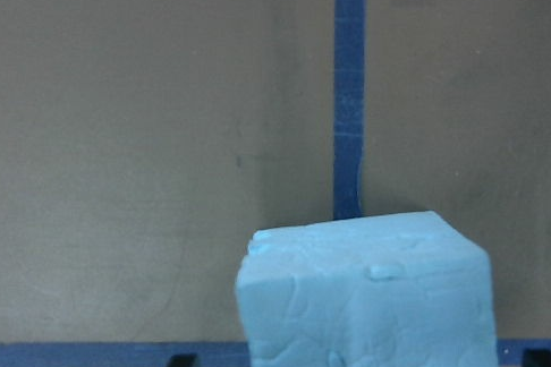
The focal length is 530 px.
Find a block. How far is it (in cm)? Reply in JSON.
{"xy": [367, 321], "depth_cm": 12.2}
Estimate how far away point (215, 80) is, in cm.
17.2
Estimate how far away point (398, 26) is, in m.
0.171
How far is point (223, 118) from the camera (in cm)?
17.4
